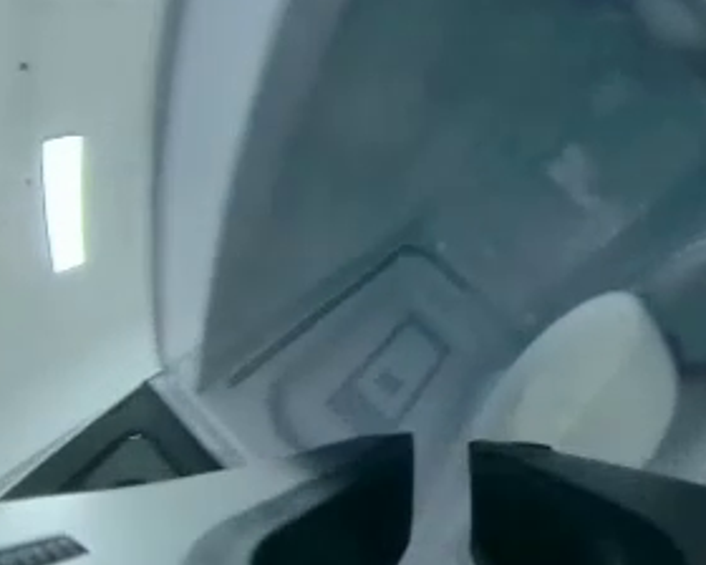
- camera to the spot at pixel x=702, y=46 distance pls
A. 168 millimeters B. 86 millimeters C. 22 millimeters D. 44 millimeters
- B
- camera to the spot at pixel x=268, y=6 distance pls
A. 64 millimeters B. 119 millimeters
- A
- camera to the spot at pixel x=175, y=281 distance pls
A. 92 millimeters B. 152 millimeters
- B
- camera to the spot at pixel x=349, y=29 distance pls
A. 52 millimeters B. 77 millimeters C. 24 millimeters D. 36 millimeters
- B
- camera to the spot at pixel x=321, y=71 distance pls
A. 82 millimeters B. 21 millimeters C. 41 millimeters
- A
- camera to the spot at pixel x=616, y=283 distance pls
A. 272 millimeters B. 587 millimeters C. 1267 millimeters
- A
